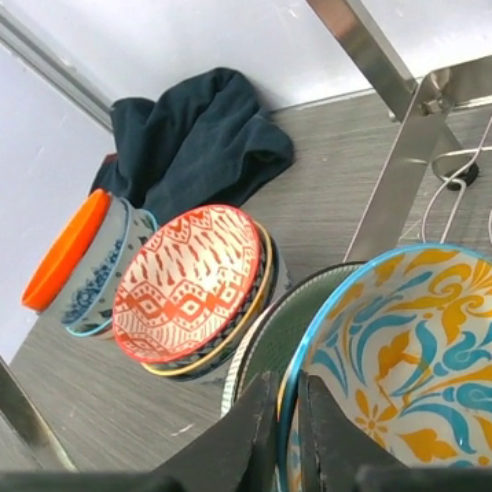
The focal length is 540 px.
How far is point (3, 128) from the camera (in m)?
0.714
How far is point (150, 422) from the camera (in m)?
0.441
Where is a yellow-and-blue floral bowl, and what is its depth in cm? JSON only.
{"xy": [432, 348], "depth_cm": 20.2}
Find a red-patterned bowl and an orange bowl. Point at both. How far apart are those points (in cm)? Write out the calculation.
Red-patterned bowl: pixel (187, 283), depth: about 40.0 cm
Orange bowl: pixel (72, 245), depth: about 39.1 cm
Difference in the image plane: about 8.7 cm
Depth difference = 40.0 - 39.1 = 0.9 cm
Distance = sqrt(difference in the image plane^2 + depth difference^2) = sqrt(8.7^2 + 0.9^2) = 8.7 cm
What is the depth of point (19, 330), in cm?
74.5
